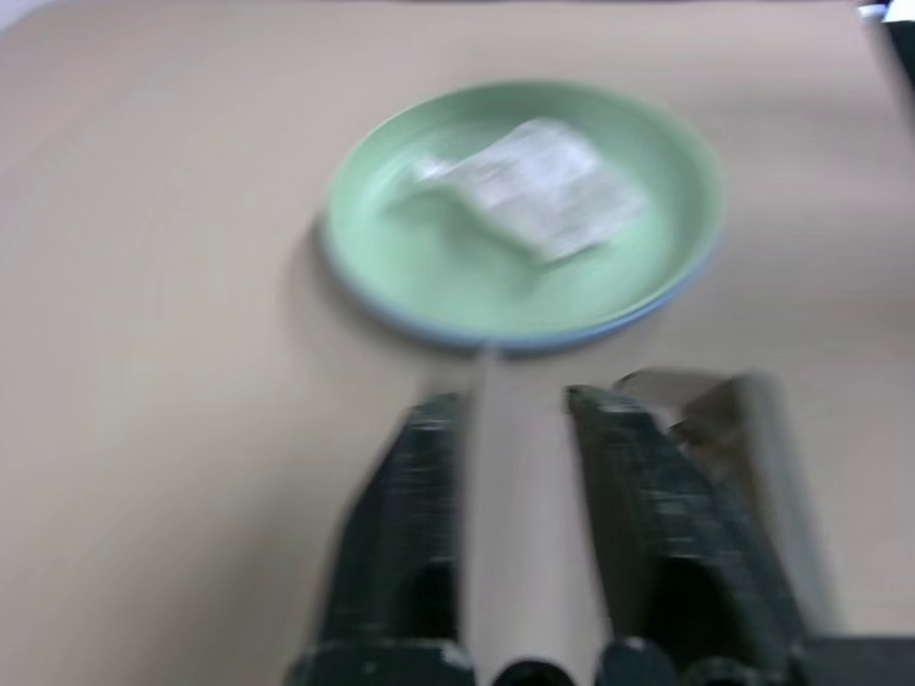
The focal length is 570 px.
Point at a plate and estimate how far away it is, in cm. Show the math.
Location: (408, 249)
Opposite edges: (326, 216), (719, 216)
Apparent size = 719 - 326 = 393 px
Actual size ≈ 17.8 cm
Depth = focal length × actual size / apparent size = 570 × 17.8 / 393 = 25.8 cm
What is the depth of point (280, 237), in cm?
29.0
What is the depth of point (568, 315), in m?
0.24
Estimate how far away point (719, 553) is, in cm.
6.2
